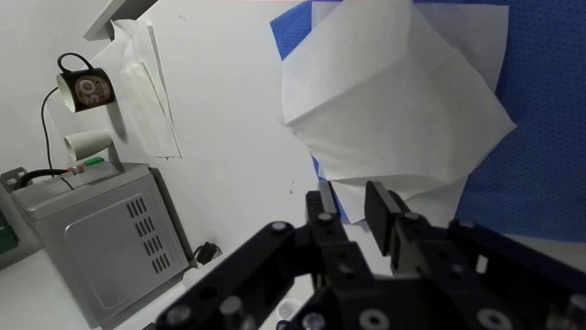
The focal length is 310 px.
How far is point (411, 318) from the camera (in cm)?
7.5
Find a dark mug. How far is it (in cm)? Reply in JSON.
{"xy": [84, 85], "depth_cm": 70.7}
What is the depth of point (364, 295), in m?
0.078
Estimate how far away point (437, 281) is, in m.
0.082
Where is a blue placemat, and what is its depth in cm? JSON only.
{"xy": [523, 197], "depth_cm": 24.5}
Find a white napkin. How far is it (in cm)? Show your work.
Position in the image: (395, 115)
Edge pixels: (326, 17), (441, 185)
Apparent size = √((441 − 326)² + (185 − 17)²) = 204 px
Physical size ≈ 17.6 cm
Depth = focal length × physical size / apparent size = 310 × 17.6 / 204 = 26.7 cm
